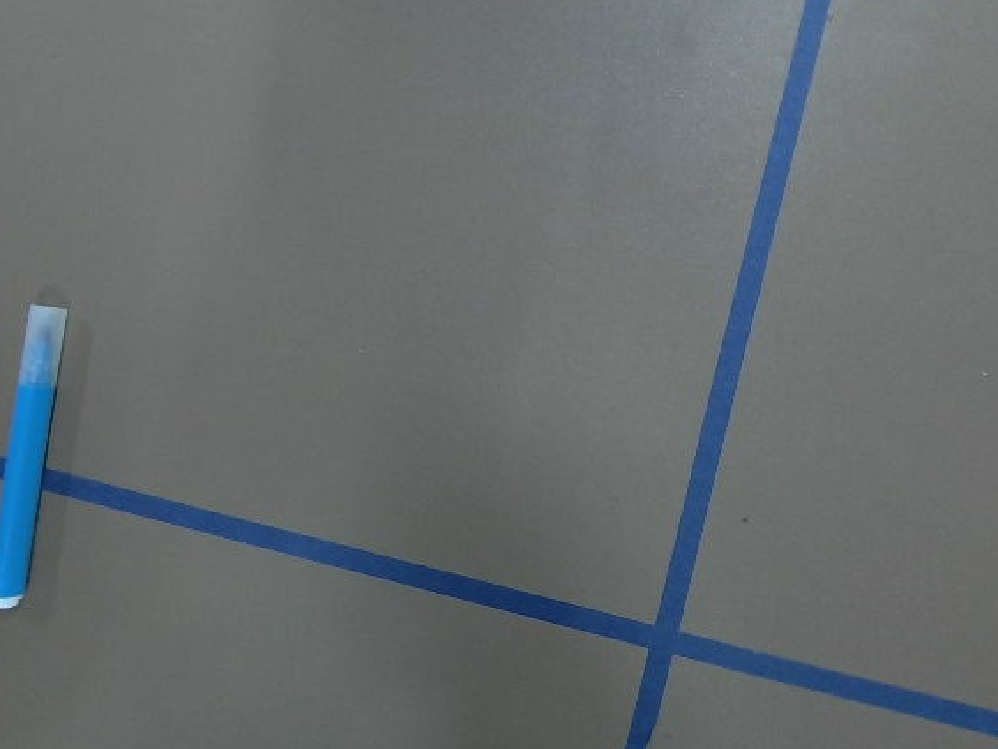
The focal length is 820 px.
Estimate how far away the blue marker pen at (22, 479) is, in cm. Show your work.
True span ≈ 13.2 cm
Endpoints: (3, 608), (48, 306)
Span in pixels = √((48 − 3)² + (608 − 306)²) = 305 px
Depth = focal length × true span ÷ span in pixels = 820 × 13.2 ÷ 305 = 35.5 cm
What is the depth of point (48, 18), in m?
0.372
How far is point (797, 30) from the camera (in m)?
0.348
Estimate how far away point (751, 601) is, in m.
0.340
